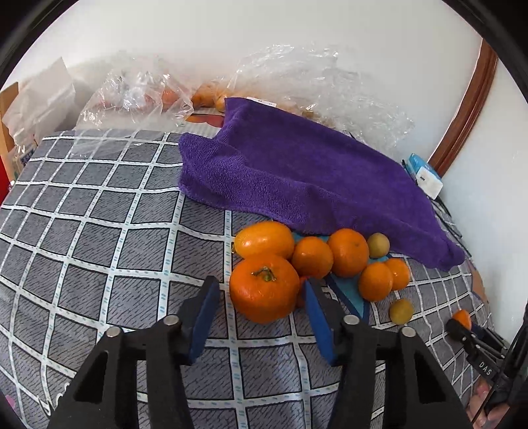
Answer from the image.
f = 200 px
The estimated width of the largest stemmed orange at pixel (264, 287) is 0.040 meters.
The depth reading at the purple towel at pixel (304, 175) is 0.232 meters.
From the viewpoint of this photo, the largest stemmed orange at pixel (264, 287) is 0.102 meters away.
